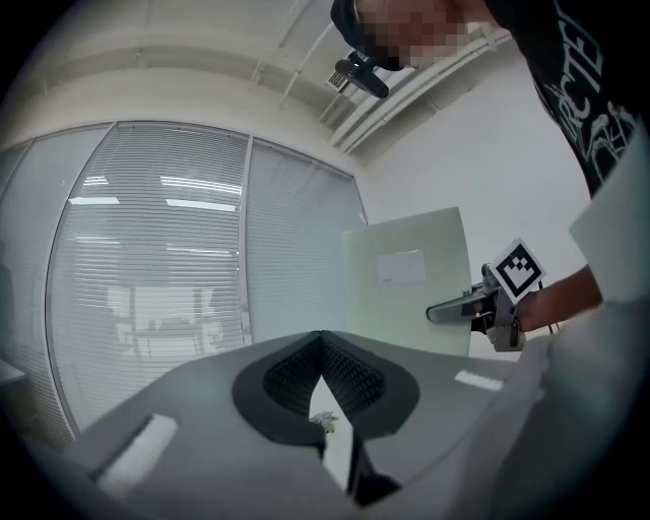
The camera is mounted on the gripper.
Guess how far the point at (298, 156) is from the lens. Roughly is fine. Say it as you would aloud.
One hundred fourteen centimetres.
Find the distance between the point at (368, 143) and the camera. Roughly is fine. Say it as you would aloud.
One hundred eighty-three centimetres.
What's the distance to the point at (291, 203) from the camera position? Roughly is fine. Say it as you would aloud.
Ninety-seven centimetres.
Estimate how far from the lens the point at (217, 274) is. Roughly is fine. Say it as you would aloud.
Sixty-one centimetres.
What's the length of the vector from the point at (298, 156) to the point at (368, 143)? Roughly is fine. Say it as you would aloud.
One hundred thirty-three centimetres.
Along the viewing direction, how far away is the point at (201, 235)? Roughly is fine. Say it as you would aloud.
Sixty-one centimetres.
Does the point at (211, 182) sit beyond the 30 centimetres mark from the camera?
Yep.
